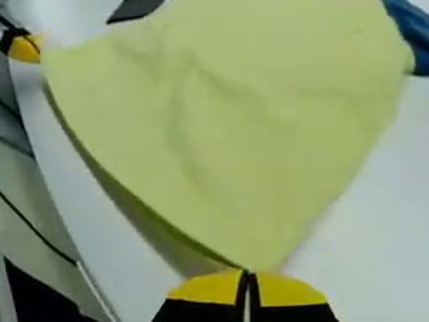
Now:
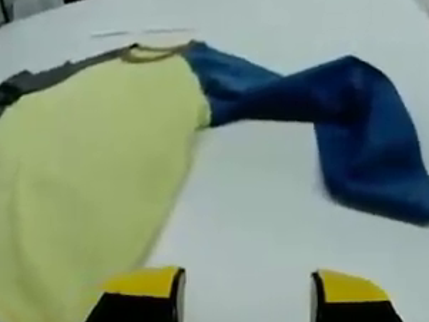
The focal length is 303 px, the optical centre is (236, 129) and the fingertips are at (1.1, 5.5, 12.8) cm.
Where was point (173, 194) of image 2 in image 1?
[379, 129]
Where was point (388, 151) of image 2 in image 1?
out of view
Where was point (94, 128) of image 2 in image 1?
[288, 41]
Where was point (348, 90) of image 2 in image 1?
out of view
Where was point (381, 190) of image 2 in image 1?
out of view
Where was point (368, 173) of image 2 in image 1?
out of view
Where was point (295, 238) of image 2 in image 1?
out of view
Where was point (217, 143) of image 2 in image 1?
[419, 92]
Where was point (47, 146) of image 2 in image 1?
[228, 45]
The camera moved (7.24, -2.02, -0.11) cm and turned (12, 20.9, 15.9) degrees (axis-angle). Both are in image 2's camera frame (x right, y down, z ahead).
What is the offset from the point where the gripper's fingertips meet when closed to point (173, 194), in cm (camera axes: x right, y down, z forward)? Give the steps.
Same point in image 1: (379, 129)
Lens distortion: too large to triangulate
Estimated depth ~ 20.9 cm
Right of the camera ~ -4.5 cm
Down from the camera ~ 4.7 cm
From the fingertips = (right, down, depth) - fingertips = (-4.5, 4.7, 20.9) - (1.1, 5.5, 12.8) = (-5.6, -0.8, 8.1) cm
Would the fingertips close on that exact spot? no
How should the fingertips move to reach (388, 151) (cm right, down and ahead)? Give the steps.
Same point in image 1: out of view, so can't triangulate
Estimated depth ~ 20.2 cm
Right of the camera ~ 11.1 cm
Down from the camera ~ 1.7 cm
From the fingertips = (right, down, depth) - fingertips = (11.1, 1.7, 20.2) - (1.1, 5.5, 12.8) = (10.0, -3.8, 7.4) cm
Would the fingertips close on that exact spot? no
